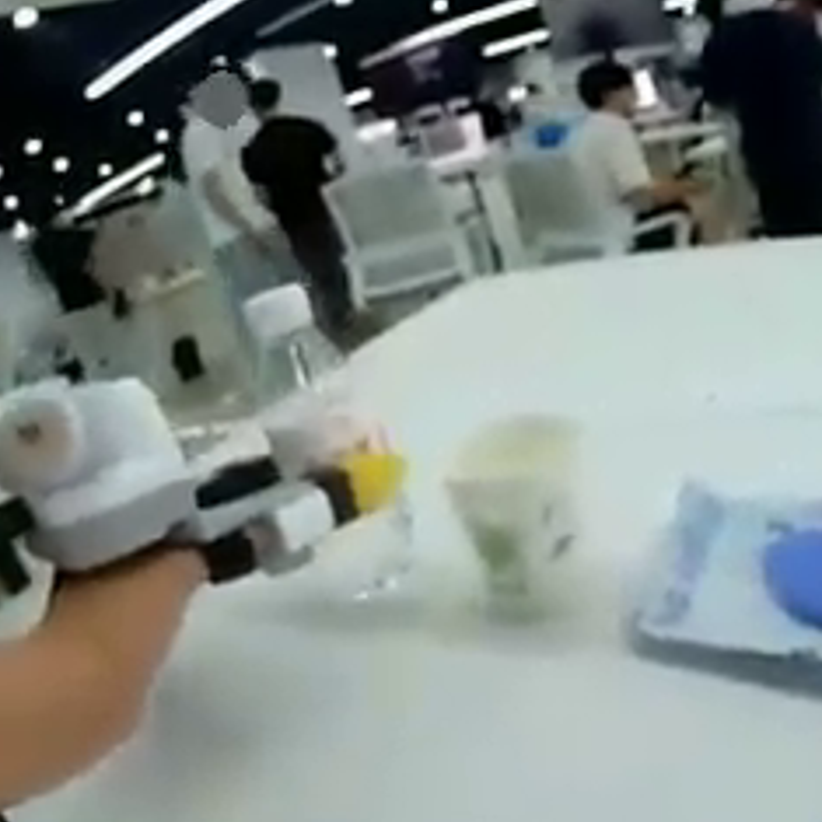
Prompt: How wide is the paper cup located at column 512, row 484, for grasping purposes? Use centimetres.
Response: 5.4 cm

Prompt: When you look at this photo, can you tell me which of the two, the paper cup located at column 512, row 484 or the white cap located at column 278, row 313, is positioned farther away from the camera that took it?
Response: the white cap

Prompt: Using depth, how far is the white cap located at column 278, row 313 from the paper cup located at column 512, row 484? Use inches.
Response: 6.0 in

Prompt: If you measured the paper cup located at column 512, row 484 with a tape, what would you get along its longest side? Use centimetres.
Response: 9.9 cm

